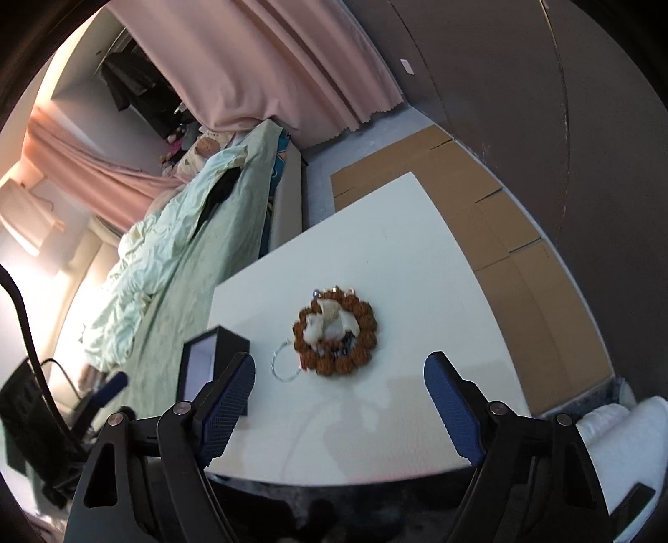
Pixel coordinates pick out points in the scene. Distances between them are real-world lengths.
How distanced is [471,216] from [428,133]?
26.64 inches

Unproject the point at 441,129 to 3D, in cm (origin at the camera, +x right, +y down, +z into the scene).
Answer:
(54.5, -82.7, 107.8)

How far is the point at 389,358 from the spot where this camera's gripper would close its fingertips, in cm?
11.9

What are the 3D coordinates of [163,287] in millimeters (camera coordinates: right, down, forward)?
(-604, -2, 748)

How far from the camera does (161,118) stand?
144.3 centimetres

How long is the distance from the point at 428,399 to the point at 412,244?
0.17 metres

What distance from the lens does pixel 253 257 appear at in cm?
68.7

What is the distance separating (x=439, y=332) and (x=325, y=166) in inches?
59.92

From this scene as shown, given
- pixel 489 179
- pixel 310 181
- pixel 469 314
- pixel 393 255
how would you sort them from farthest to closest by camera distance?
pixel 310 181 → pixel 489 179 → pixel 393 255 → pixel 469 314

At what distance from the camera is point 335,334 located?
247 millimetres

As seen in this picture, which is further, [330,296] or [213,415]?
[330,296]

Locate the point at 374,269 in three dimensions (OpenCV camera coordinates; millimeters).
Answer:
(43, -21, 296)

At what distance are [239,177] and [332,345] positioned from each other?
0.86 metres

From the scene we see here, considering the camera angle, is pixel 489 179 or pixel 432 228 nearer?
pixel 432 228

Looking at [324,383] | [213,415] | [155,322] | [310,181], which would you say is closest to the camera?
[213,415]

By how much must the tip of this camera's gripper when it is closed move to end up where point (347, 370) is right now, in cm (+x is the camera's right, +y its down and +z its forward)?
(0.8, 4.2, 10.7)

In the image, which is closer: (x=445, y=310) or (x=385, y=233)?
(x=445, y=310)

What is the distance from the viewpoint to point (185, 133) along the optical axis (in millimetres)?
1858

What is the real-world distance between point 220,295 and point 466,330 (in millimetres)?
444

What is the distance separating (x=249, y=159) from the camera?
3.106 ft

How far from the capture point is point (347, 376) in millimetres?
249

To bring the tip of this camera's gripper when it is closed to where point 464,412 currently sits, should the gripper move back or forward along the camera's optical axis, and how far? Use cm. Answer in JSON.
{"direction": "back", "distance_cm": 6.0}

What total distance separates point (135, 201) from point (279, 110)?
148.3cm

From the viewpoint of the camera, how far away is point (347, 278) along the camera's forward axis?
315mm

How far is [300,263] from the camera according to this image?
1.256 ft

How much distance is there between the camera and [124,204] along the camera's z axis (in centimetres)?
161.9

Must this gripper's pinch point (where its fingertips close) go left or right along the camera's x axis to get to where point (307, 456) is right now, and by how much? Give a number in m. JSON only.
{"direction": "left", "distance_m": 0.032}
